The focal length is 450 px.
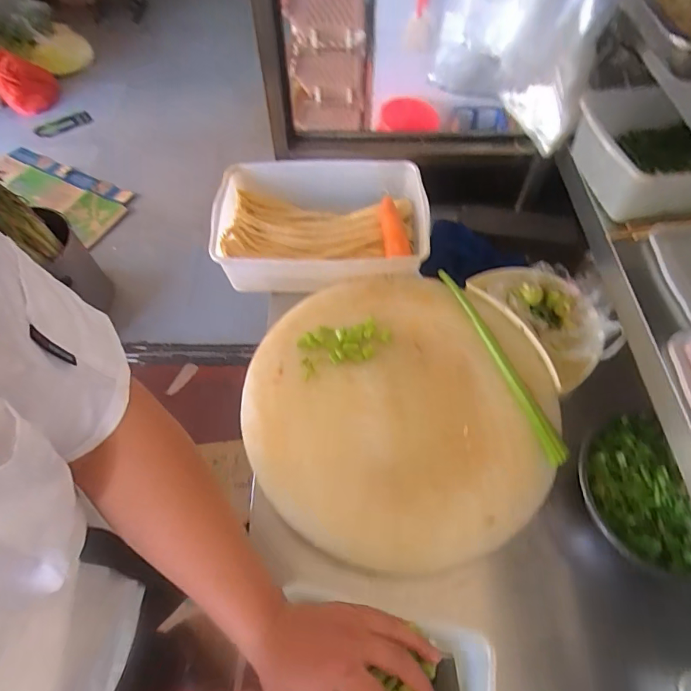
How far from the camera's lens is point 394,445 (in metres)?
0.654

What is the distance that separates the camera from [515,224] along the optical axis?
0.953m

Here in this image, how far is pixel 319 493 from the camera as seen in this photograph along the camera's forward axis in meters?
0.635

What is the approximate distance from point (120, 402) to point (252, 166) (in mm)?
677

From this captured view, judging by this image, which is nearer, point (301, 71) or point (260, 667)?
point (260, 667)

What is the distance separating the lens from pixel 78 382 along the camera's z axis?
321mm

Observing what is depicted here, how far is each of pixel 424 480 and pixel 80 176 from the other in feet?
7.554

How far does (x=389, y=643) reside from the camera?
1.404 feet

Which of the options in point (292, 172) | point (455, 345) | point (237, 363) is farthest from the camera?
point (237, 363)

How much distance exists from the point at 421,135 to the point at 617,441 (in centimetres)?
69.6

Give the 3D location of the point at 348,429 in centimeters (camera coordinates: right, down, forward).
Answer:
(0.4, 12.5, 66.9)

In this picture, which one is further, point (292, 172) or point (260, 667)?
point (292, 172)

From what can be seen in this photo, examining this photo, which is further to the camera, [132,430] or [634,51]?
[634,51]

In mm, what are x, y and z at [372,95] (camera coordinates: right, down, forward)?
(132, -1243, 2242)

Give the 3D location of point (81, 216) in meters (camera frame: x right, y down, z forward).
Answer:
(-1.199, -0.588, 2.047)

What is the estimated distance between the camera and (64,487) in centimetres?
33.8

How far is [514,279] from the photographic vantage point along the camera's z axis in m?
0.779

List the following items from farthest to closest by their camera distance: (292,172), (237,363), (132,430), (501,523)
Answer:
(237,363)
(292,172)
(501,523)
(132,430)

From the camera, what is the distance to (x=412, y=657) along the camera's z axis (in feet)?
1.409

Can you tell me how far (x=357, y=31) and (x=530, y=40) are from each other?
2.085 metres

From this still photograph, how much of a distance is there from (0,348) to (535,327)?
0.716m

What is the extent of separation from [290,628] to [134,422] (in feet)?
0.781

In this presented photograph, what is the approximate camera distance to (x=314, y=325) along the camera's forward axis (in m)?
0.756
